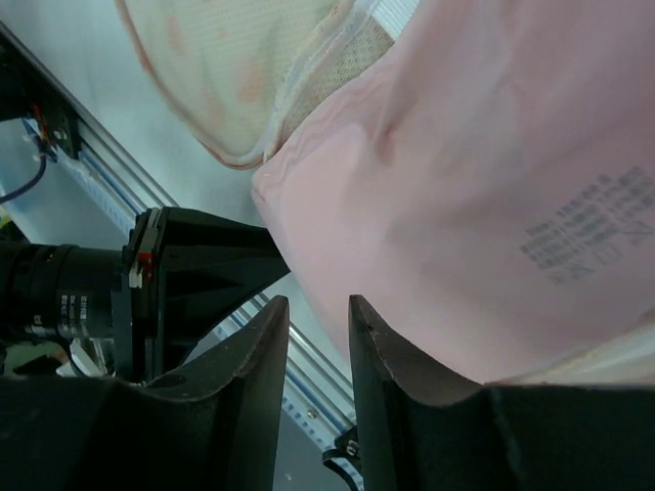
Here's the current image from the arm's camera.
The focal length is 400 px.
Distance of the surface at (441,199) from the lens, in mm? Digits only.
147

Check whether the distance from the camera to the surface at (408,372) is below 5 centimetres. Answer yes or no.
No

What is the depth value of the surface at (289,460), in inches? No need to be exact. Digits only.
20

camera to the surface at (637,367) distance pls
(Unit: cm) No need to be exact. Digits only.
16

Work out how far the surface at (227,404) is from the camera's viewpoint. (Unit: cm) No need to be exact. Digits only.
6

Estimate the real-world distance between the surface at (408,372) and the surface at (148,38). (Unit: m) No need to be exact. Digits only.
0.27

